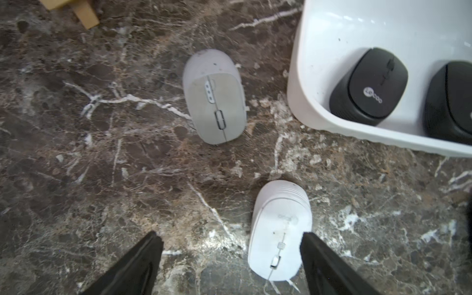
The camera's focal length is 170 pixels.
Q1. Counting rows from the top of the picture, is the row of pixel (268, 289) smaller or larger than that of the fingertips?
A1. larger

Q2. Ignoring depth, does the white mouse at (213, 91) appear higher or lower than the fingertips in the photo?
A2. higher

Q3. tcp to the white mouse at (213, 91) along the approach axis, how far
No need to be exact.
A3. 11 cm

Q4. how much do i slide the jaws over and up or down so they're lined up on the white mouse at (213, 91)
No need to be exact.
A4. left by 2 cm; up by 6 cm

